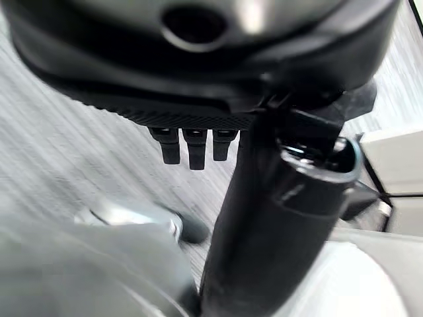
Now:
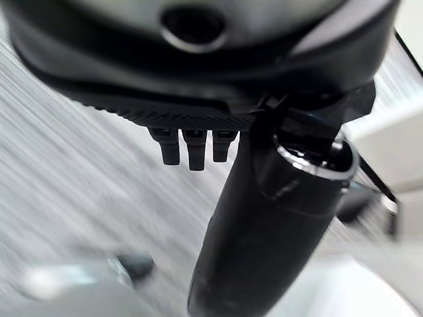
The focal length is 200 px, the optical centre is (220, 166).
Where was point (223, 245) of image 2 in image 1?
on the gripper
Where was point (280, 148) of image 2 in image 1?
on the gripper
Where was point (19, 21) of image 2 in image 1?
on the gripper
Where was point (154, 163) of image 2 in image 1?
hidden
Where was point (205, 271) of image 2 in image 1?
on the gripper
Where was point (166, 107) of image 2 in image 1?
on the gripper
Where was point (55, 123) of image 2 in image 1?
hidden
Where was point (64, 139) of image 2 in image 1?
hidden
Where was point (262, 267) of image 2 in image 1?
on the gripper
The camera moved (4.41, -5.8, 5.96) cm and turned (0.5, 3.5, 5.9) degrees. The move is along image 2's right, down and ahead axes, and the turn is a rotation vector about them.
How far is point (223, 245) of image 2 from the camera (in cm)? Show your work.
Match in image 1: it moves with the camera, so can't triangulate
Depth by eye ~ 7.4 cm
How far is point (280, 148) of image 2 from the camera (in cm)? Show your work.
Match in image 1: it moves with the camera, so can't triangulate
Depth by eye ~ 5.8 cm
